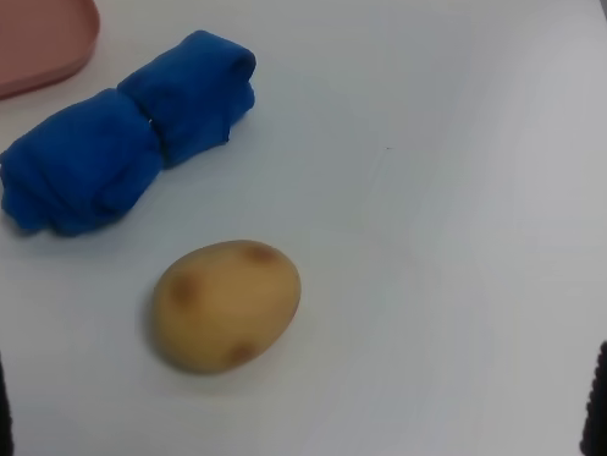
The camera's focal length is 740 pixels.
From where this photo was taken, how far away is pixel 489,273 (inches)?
17.1 inches
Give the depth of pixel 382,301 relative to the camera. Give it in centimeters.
42.1 centimeters
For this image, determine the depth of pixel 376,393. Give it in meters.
0.391 meters
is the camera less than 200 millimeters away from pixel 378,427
no
